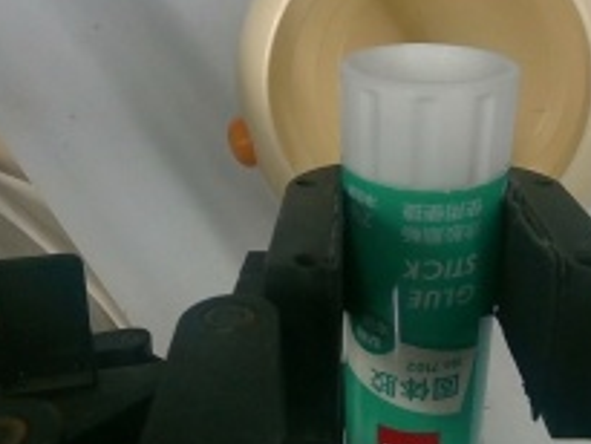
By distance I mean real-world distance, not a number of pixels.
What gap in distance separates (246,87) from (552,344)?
108 millimetres

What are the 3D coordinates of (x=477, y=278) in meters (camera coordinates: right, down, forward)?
(0.026, 0.008, 0.089)

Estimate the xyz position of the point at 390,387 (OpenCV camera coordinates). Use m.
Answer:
(0.014, 0.024, 0.093)

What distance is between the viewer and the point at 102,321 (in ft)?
1.013

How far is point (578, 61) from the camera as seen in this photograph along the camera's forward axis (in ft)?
0.460

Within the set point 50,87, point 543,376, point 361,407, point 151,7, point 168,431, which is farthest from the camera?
point 50,87

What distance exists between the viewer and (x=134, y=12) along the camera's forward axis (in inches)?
10.39

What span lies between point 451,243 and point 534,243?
0.011 metres

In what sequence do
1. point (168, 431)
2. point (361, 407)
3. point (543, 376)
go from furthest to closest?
point (361, 407) > point (543, 376) > point (168, 431)

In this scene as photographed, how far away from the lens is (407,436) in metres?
0.094

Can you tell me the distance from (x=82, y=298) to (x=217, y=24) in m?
0.137

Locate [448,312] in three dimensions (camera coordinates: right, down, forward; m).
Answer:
(0.022, 0.013, 0.089)

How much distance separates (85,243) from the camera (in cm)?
29.8

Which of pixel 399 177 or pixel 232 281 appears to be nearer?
pixel 399 177

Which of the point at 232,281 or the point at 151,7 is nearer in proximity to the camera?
the point at 151,7

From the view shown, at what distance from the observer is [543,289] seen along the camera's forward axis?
0.076m

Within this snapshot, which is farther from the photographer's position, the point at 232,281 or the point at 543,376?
the point at 232,281

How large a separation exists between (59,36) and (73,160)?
54 millimetres

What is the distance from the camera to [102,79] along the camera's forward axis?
10.84 inches

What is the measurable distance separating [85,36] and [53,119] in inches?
1.60

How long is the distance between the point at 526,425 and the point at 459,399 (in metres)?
0.197

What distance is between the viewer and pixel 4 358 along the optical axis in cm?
15.5

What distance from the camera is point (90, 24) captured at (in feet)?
0.887
